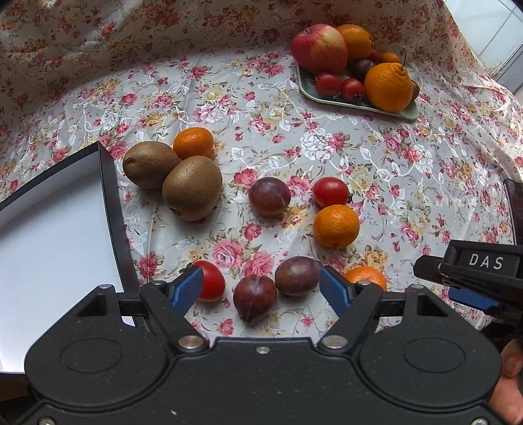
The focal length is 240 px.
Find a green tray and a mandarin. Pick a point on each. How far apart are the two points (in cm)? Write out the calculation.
Green tray: pixel (405, 113), depth ≈ 27.9 cm
Mandarin: pixel (336, 226), depth ≈ 19.4 cm
Offset across the image ≈ 20.5 cm
Depth offset = 27.9 - 19.4 = 8.5 cm
Distance = √(offset across the image² + depth offset²) = √(20.5² + 8.5²) = 22.2 cm
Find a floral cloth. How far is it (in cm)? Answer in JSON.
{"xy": [392, 170], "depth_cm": 25.4}
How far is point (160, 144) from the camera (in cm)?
20.3
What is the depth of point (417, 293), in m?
0.081
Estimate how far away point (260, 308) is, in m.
0.178
